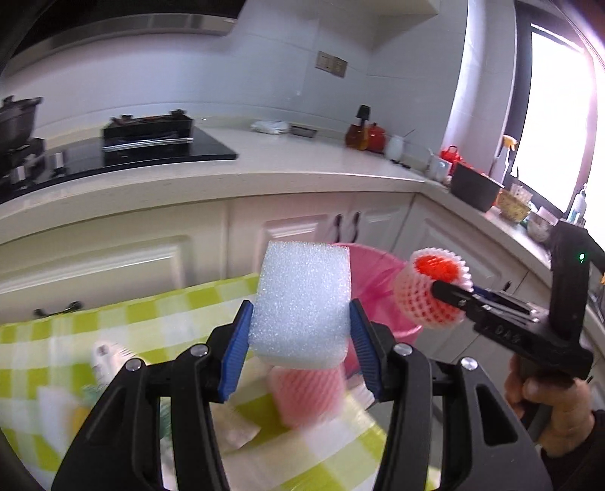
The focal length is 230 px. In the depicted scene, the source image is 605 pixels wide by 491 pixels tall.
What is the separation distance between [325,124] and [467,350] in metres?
1.13

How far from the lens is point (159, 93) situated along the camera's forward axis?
554 mm

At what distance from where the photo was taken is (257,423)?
218 mm

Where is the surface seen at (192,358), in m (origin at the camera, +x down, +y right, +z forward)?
(0.038, -0.038, 0.068)

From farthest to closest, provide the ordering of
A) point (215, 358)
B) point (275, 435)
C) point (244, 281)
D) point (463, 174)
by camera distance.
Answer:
point (463, 174)
point (244, 281)
point (275, 435)
point (215, 358)

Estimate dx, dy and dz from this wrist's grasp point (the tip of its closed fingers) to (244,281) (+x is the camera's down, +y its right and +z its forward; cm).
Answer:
(2.5, -10.4, 29.0)

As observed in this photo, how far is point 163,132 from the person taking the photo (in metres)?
0.39

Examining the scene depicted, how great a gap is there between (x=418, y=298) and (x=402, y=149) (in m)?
0.84

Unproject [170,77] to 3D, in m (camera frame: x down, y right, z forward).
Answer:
(-0.584, -0.445, 0.539)

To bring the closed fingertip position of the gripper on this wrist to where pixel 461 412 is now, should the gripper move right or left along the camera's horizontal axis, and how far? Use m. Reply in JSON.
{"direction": "right", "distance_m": 0.049}

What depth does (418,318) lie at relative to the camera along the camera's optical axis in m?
0.21

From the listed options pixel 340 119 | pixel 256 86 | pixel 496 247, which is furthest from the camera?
pixel 340 119

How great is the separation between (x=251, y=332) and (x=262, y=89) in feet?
3.09

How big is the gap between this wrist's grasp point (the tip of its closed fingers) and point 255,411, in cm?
20.0

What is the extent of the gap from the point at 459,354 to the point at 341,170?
72.7 centimetres

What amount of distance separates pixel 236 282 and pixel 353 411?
29.5cm

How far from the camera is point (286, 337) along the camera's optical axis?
10.9cm

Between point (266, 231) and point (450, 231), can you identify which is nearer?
point (266, 231)

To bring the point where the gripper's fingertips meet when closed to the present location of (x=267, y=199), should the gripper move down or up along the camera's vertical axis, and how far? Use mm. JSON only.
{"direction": "up", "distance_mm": 120}

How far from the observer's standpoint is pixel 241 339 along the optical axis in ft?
0.30

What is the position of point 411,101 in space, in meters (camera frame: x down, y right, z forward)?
(-0.642, 0.479, 0.784)

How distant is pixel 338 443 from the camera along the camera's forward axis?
20.9 cm

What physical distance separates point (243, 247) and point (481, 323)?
0.39 metres

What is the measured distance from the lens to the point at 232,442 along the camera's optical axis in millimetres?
185

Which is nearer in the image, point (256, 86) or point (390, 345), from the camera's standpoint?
point (390, 345)

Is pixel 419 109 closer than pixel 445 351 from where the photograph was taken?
No

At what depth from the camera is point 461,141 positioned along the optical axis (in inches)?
33.08
